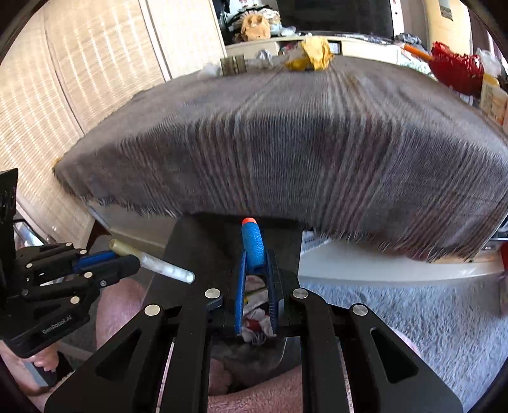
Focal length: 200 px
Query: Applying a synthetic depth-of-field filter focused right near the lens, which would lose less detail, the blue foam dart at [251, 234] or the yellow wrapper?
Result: The blue foam dart
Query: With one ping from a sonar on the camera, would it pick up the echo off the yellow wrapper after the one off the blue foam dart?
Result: Yes
